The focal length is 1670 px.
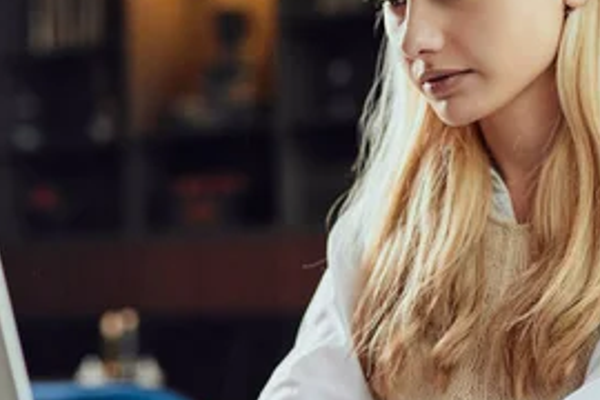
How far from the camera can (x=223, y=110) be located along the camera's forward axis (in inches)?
244

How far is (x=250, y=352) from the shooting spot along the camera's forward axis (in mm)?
6024

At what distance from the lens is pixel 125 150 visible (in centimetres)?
638

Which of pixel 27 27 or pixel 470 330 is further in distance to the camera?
pixel 27 27

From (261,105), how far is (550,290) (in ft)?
16.1

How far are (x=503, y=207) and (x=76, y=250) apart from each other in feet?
16.4

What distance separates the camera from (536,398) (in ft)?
4.68

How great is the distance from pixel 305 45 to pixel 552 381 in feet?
15.7

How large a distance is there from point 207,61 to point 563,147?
5118 millimetres

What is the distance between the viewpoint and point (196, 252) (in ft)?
20.1

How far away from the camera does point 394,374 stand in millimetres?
1503

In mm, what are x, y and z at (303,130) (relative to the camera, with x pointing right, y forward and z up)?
(12, 6042, 253)

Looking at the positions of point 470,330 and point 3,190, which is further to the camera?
point 3,190

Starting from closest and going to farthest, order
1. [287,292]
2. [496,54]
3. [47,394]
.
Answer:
[496,54]
[47,394]
[287,292]

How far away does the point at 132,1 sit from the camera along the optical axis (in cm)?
632

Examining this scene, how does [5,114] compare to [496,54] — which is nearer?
[496,54]

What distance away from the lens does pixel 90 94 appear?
22.2 feet

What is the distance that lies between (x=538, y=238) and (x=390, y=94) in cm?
29

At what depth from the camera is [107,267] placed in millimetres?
6356

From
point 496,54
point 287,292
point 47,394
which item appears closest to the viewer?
point 496,54

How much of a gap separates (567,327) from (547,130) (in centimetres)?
24

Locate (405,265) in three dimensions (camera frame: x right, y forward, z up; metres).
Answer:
(0.10, 1.55, -0.06)

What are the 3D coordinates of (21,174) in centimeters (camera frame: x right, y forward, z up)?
(-113, 677, 10)
